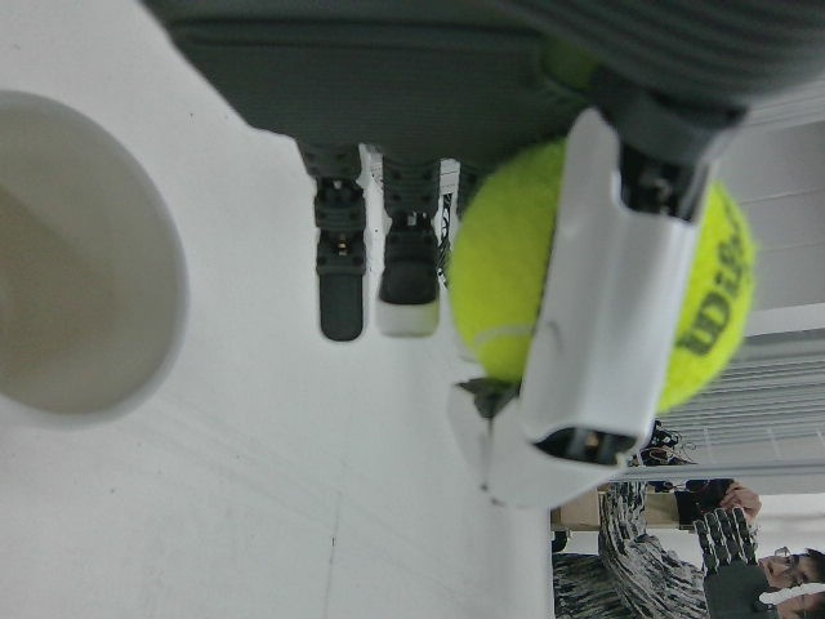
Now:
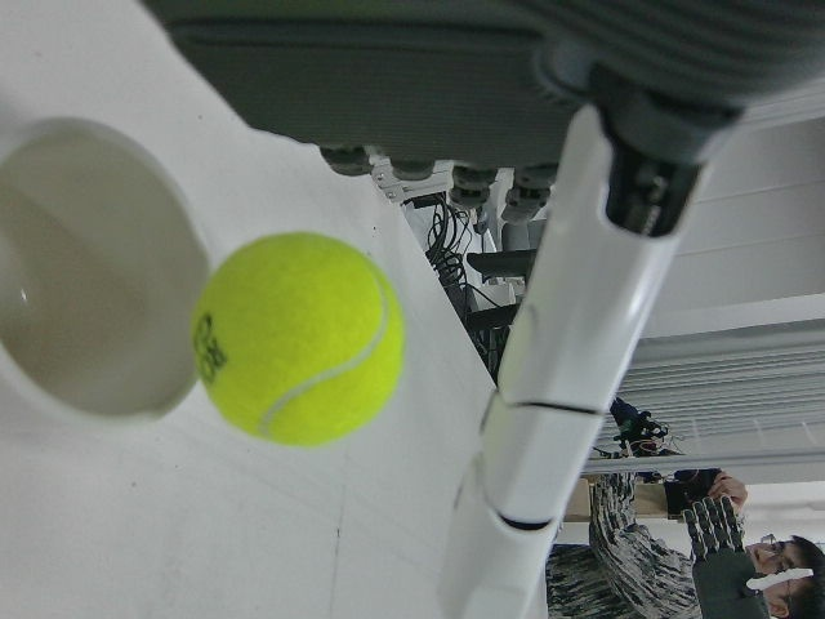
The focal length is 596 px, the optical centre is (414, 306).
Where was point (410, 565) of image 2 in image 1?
[410, 576]
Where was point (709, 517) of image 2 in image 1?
[721, 529]
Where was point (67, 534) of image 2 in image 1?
[39, 542]
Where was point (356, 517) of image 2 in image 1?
[353, 526]
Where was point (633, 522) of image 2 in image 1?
[644, 533]
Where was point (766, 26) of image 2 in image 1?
on the gripper
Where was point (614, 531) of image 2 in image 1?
[624, 542]
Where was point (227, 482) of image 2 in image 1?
[214, 489]
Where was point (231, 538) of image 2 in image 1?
[218, 547]
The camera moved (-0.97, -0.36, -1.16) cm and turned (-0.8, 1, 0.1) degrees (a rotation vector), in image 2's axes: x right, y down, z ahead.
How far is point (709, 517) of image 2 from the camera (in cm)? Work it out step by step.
Same point in image 1: (721, 529)
Lens distortion: small
Without the rotation = (721, 529) rotated by (0.8, -1, -0.1) degrees = (707, 517)
Shift in x = 707 − 709 = -2 px, too small to triangulate
Depth ≈ 131.6 cm
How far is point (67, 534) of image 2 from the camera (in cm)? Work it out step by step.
Same point in image 1: (39, 542)
Lens distortion: small
Without the rotation = (39, 542) rotated by (0.8, -1, -0.1) degrees = (27, 536)
Shift in x = 27 − 67 = -40 px
Pixels from centre = 27 − 414 = -387 px
Depth = (focal length × move right − pixels from centre × move ahead) ÷ shift = (596 × (-0.97) − (-387) × (-1.16)) ÷ (-40) = (-578.12 − 448.92) ÷ (-40) = -1027.04 ÷ (-40) = 25.7 cm
